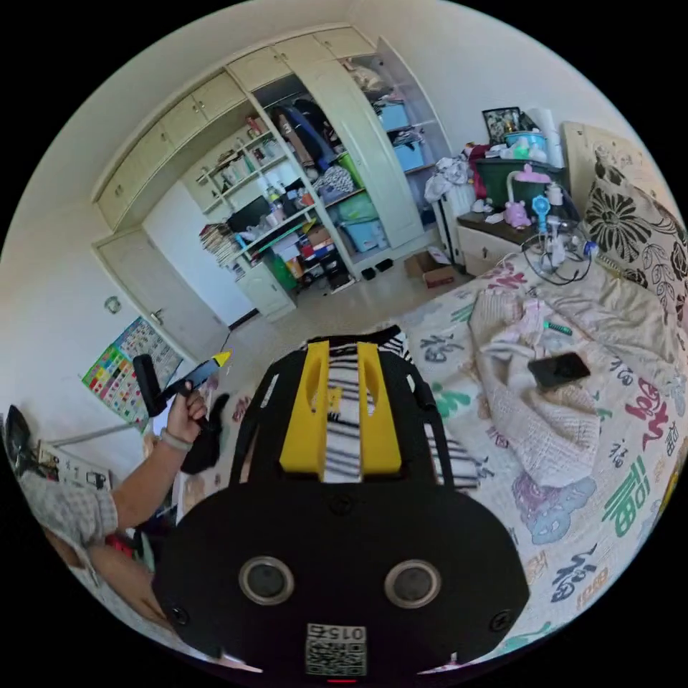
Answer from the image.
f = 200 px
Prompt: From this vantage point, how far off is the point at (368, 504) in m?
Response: 0.04

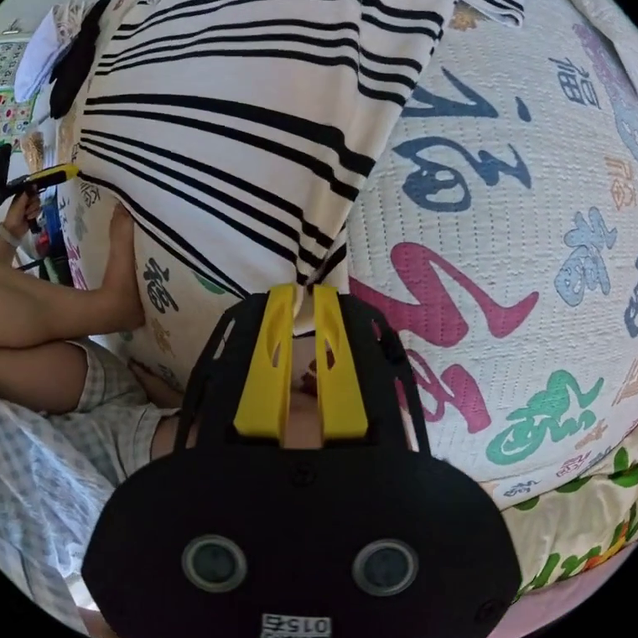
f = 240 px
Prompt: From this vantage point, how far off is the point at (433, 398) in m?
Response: 0.18

